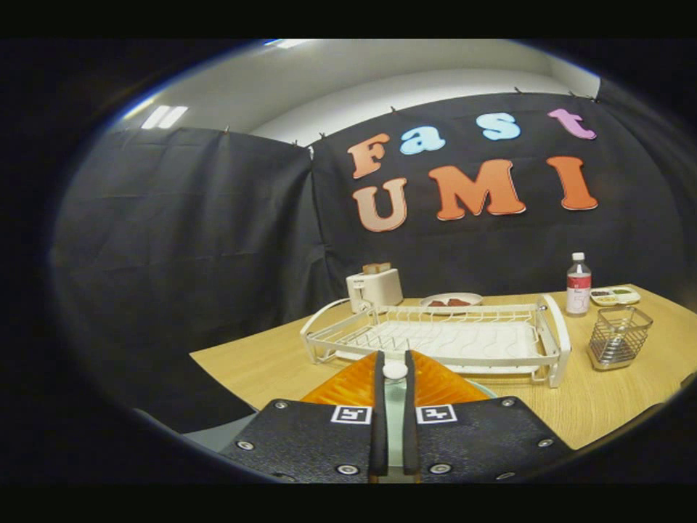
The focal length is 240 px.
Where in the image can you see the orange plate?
(351, 386)

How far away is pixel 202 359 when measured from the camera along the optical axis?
0.420 metres

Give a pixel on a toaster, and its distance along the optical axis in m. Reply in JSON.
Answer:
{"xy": [374, 286], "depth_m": 0.705}

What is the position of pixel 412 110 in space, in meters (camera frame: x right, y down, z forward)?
(0.257, -0.808, 0.861)

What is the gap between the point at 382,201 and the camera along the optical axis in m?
0.996

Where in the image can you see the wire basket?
(619, 337)

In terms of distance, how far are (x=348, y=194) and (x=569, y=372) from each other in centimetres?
112.9

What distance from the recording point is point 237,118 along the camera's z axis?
1363 millimetres

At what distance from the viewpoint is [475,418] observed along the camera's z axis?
5.5 centimetres

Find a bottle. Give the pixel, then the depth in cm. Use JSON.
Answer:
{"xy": [579, 284], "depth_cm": 32.4}

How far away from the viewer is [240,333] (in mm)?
877

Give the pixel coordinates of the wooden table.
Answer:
(613, 391)

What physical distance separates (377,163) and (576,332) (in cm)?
103.8

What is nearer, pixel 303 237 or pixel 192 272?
pixel 192 272

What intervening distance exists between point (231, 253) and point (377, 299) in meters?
0.625

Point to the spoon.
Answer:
(394,371)

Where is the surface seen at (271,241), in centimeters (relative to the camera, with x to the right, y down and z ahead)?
(-35.3, -10.4, 103.9)

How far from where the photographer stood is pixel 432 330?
0.481m

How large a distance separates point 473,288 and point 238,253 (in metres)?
0.933

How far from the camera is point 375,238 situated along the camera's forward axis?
1.035 meters

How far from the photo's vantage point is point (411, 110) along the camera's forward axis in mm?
865

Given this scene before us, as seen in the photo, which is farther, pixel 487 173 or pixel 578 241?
pixel 487 173

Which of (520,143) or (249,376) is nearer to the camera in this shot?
(249,376)
